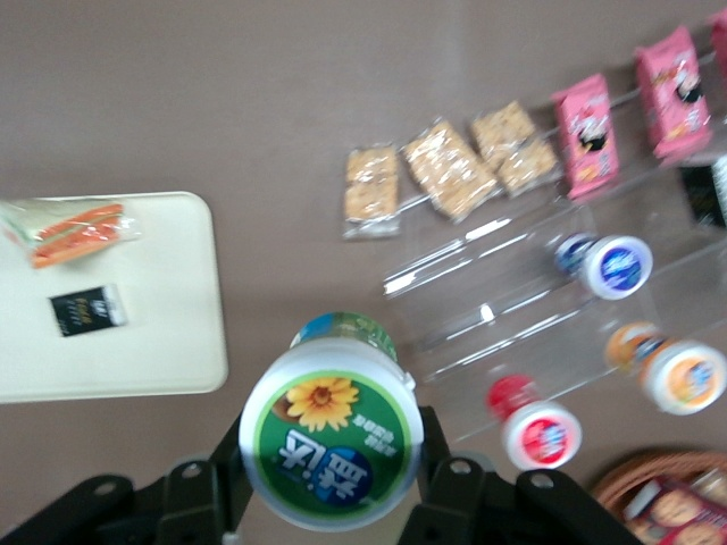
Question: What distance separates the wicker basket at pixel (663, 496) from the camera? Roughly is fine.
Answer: 55 cm

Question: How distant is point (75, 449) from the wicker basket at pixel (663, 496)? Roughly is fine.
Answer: 78 cm

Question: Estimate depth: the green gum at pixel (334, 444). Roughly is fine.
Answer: 13 cm

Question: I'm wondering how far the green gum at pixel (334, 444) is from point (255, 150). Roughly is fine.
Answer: 48 cm

